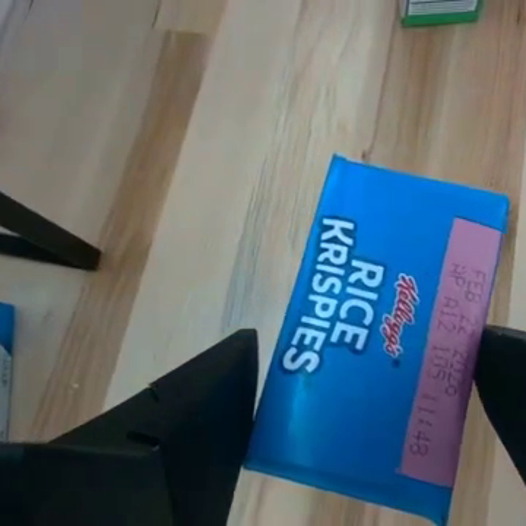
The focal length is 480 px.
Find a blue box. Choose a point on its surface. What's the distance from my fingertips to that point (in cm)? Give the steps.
Where the fingertips would meet: at (364, 352), depth: about 11.0 cm
Blue box: at (363, 406), depth: about 9.7 cm
Ahead = object depth - fingertip depth = 9.7 - 11.0 = -1.3 cm
Right of the fingertips: about -0.1 cm
Down from the fingertips: about 0.9 cm
Distance = sqrt(ahead^2 + right^2 + down^2) = sqrt((-1.3)^2 + (-0.1)^2 + 0.9^2) = 1.6 cm
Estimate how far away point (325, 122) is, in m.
0.274
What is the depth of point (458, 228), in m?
0.108
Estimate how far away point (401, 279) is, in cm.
10.5
